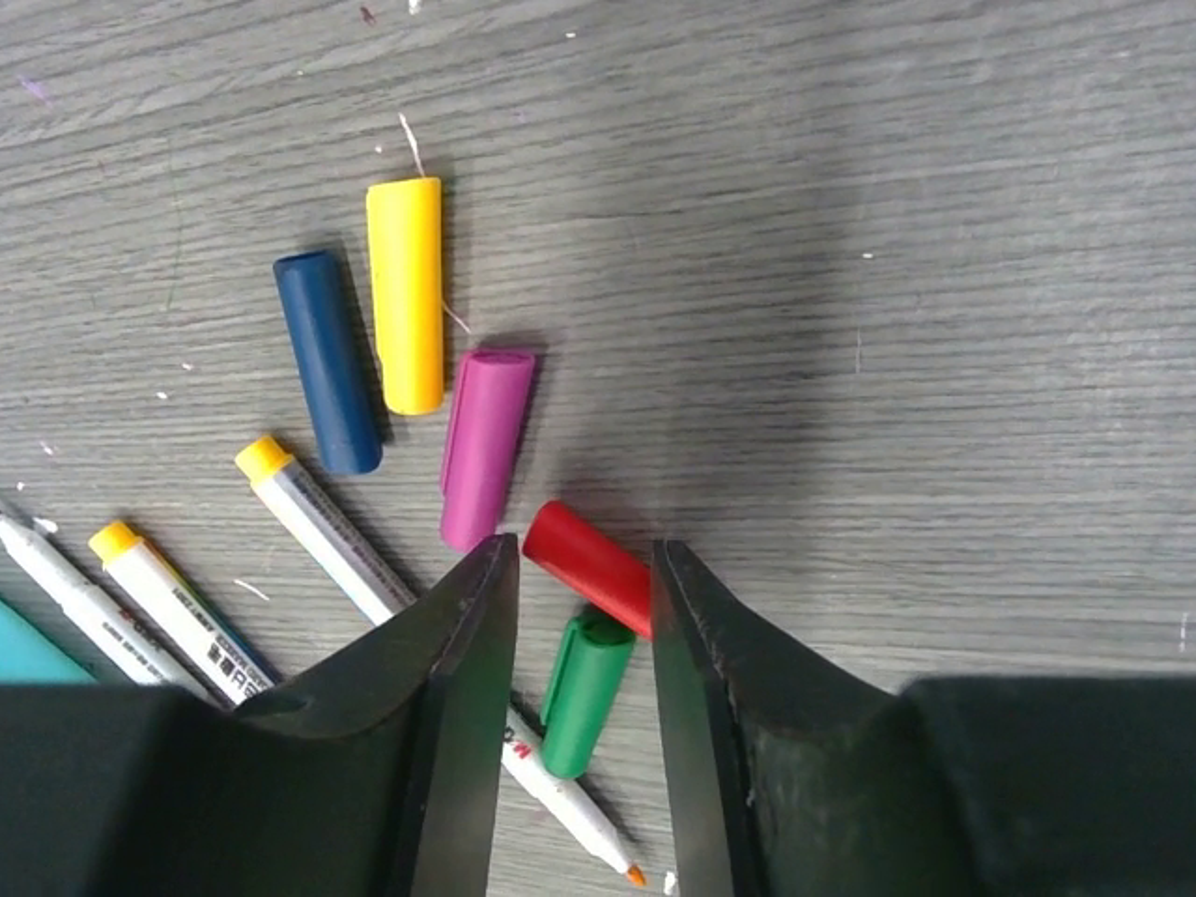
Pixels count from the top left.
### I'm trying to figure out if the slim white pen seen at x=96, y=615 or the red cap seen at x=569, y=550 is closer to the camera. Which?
The red cap.

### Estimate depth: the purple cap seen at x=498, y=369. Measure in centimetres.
13.8 centimetres.

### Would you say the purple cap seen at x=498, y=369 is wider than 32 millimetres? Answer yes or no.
No.

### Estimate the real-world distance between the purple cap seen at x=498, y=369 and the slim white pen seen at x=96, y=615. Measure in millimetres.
144 millimetres.

